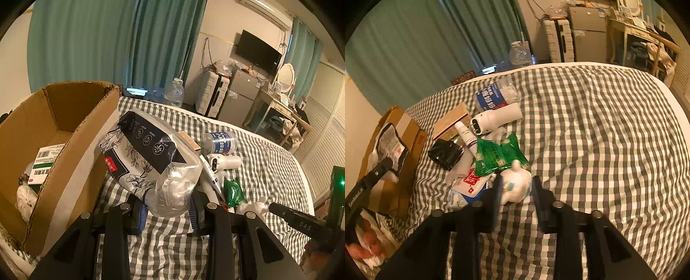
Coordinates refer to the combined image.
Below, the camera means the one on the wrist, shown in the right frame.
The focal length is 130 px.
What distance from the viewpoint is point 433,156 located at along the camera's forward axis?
0.220m

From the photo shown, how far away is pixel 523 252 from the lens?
0.139 metres

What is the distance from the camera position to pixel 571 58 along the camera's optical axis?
1181 millimetres

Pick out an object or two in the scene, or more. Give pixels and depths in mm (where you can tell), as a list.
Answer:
- water bottle [496,95]
- small white figurine [516,185]
- white tube [466,133]: 232 mm
- red-and-white sachet [471,183]: 189 mm
- checked bedsheet [593,140]: 191 mm
- cardboard box [412,137]: 278 mm

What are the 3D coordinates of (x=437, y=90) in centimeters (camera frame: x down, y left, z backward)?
(-55.8, 81.9, -111.4)

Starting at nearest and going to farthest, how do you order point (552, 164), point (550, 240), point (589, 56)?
point (550, 240), point (552, 164), point (589, 56)

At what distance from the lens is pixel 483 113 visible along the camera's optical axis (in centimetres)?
24.6

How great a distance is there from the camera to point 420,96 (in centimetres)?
91.9

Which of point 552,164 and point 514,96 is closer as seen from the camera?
point 552,164

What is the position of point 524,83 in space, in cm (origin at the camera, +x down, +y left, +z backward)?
(-14.1, -1.7, -28.3)

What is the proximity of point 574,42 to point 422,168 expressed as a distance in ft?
5.285

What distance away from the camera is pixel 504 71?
4.592 ft

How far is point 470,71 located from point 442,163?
178.3 centimetres

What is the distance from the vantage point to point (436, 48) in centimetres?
102.6

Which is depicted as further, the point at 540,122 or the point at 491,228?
the point at 540,122

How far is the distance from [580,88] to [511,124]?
0.528 ft

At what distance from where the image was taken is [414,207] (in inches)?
9.22

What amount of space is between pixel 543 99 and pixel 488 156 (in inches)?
6.00
